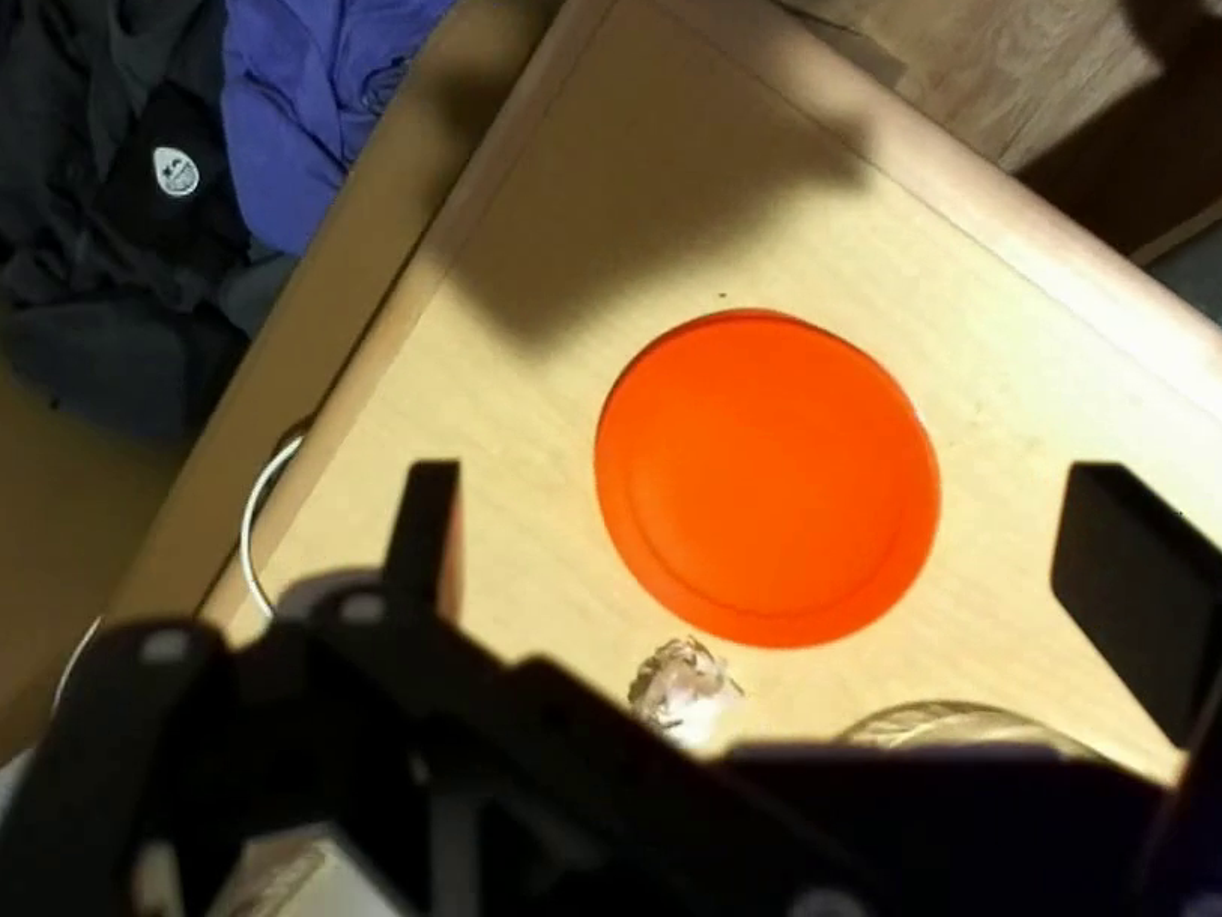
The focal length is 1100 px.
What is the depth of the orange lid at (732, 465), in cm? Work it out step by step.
Actual size ≈ 15.3 cm
Opposite edges: (608, 403), (924, 561)
Size in pixels = √((924 - 608)² + (561 - 403)²) = 353 px
Depth = focal length · actual size / size in pixels = 1100 · 15.3 / 353 = 47.7 cm
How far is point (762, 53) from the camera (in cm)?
46.0
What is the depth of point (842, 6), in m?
1.19
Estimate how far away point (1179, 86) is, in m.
1.08
